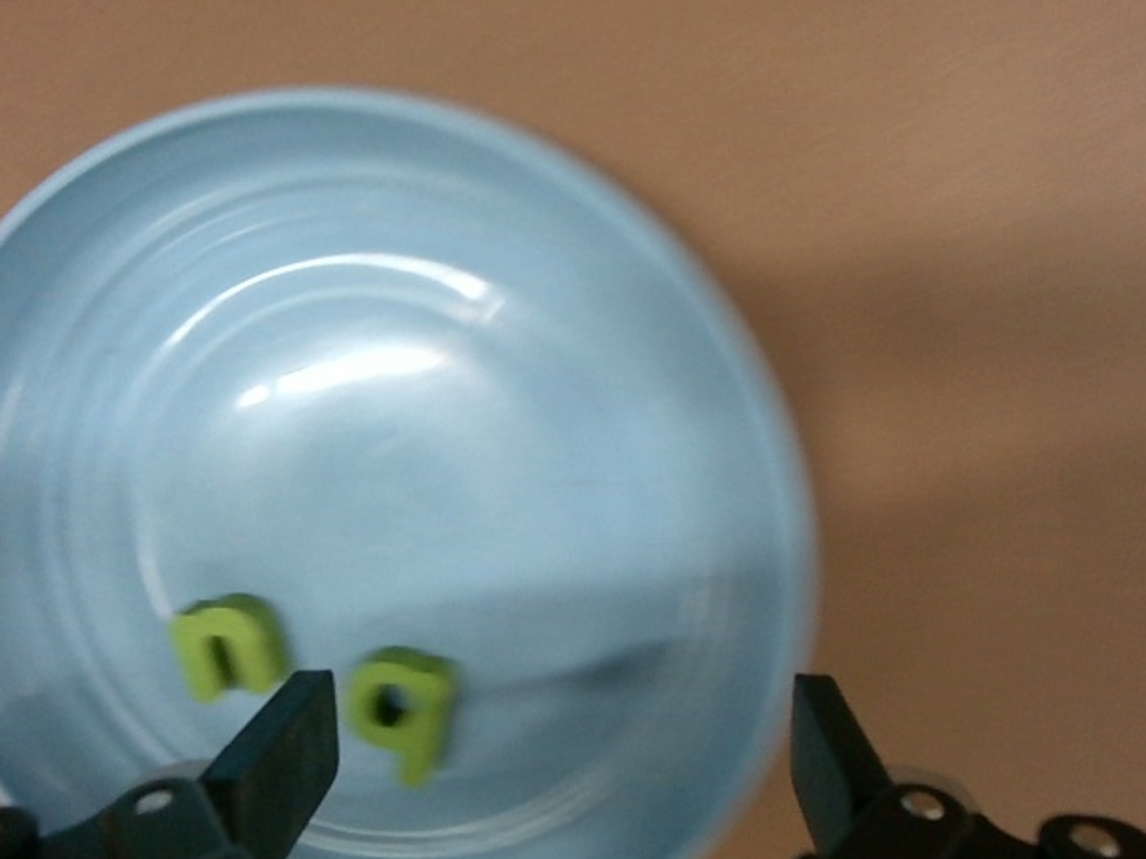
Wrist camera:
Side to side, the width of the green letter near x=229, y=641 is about 25 mm.
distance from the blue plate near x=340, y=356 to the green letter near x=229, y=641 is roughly 73 mm
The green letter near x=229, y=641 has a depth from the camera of 184 mm.
